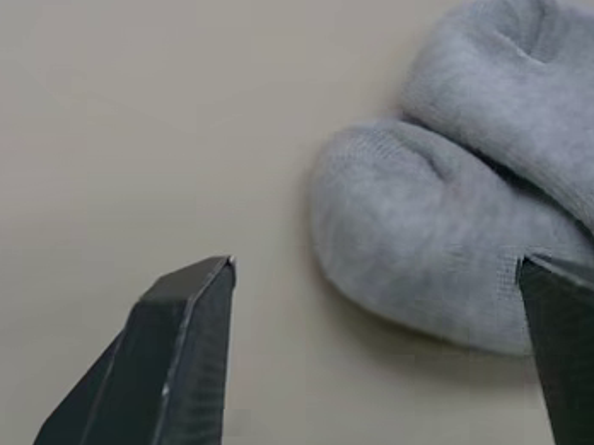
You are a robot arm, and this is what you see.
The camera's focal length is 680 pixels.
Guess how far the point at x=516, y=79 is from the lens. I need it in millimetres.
171 millimetres
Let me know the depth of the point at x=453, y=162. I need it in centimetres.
15.2 centimetres
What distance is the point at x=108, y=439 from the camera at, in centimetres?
6.1 centimetres
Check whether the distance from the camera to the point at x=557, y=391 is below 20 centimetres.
yes
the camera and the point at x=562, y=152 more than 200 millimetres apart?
no
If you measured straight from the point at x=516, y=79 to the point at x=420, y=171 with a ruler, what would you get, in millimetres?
42 millimetres
